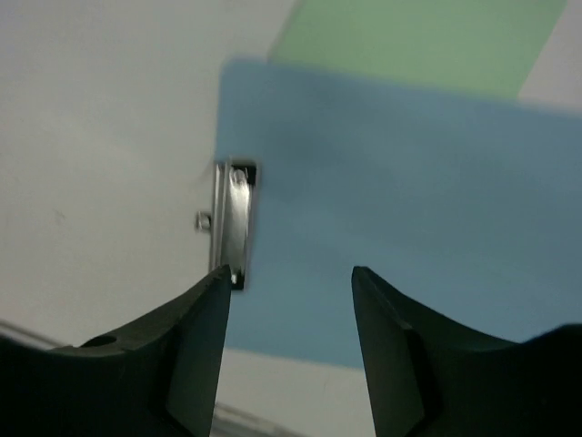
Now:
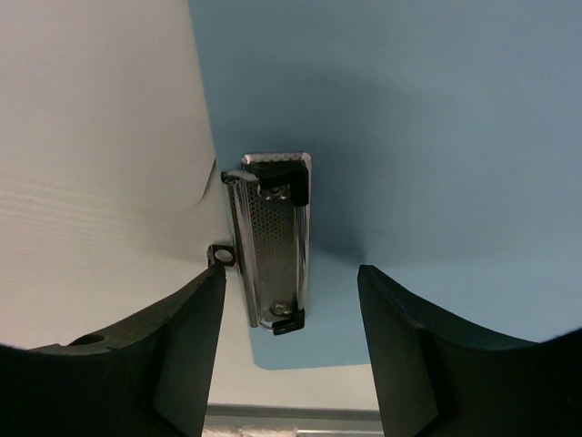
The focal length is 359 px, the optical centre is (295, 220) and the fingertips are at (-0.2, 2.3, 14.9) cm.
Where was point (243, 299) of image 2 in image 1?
[209, 258]
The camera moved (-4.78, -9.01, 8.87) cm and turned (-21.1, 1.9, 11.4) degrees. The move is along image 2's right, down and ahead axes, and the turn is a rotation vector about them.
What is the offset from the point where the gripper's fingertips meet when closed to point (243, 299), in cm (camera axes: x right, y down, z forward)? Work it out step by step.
Match in image 1: (209, 258)
Lens distortion: small
With the camera's turn undone = (209, 258) rotated by (21.1, -1.9, -11.4) degrees = (190, 142)
Shift in y = 142 - 299 = -157 px
Pixels from centre = 142 - 220 = -78 px
Depth = (focal length * move down - pixels from centre * move ahead) / shift = (359 * (-9.01) - (-78) * 8.87) / (-157) = (-3234.59 - (-691.86)) / (-157) = -2542.73 / (-157) = 16.2 cm
Right of the camera = (x - centre x) * depth / focal length = (243 - 295) * 16.2 / 359 = -2.3 cm
Down from the camera = (y - centre y) * depth / focal length = (299 - 220) * 16.2 / 359 = 3.6 cm
From the fingertips = (right, down, depth) - fingertips = (-2.3, 3.6, 16.2) - (-0.2, 2.3, 14.9) = (-2.1, 1.3, 1.3) cm
Between the fingers? no
